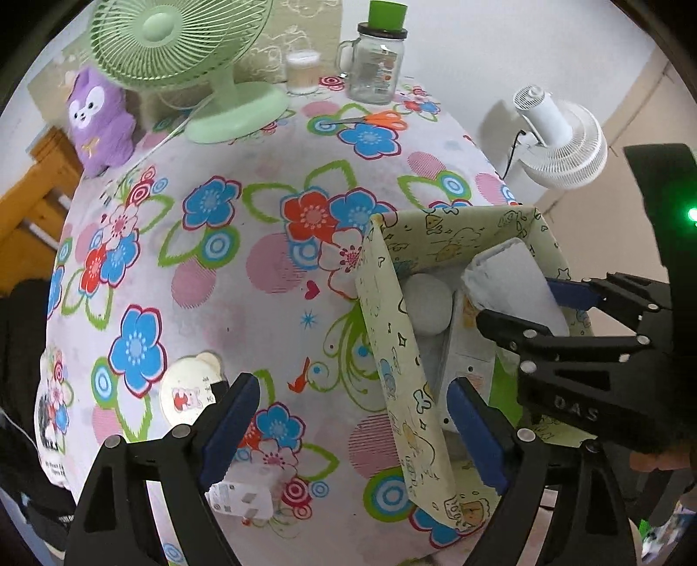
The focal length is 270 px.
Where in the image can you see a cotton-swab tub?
(303, 72)

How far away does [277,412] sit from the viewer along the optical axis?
20.4 centimetres

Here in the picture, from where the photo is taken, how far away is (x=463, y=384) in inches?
4.09

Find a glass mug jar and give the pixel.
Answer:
(375, 65)

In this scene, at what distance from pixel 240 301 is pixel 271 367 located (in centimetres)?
6.7

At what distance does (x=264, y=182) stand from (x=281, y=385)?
8.67 inches

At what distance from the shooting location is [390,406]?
180mm

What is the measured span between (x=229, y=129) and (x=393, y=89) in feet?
0.839

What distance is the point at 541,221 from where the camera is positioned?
0.171 metres

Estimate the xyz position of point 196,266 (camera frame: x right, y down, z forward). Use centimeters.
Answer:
(-15.6, -3.8, 23.6)

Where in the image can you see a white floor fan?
(562, 139)

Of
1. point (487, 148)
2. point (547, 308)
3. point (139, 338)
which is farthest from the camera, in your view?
point (487, 148)

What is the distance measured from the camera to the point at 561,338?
96 millimetres

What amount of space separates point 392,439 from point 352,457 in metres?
0.037

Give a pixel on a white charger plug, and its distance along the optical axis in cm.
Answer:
(244, 496), 13.3 cm

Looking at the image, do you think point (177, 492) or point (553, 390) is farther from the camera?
point (553, 390)

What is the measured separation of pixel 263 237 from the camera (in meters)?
0.251

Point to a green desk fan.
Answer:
[183, 52]

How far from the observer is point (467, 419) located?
0.090 metres

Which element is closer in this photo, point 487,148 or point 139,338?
point 139,338

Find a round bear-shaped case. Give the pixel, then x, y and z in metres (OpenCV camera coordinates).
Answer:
(187, 392), at (-0.141, 0.077, 0.192)

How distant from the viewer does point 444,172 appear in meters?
0.303

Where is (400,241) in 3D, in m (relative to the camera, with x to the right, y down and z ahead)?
(0.033, -0.042, 0.175)
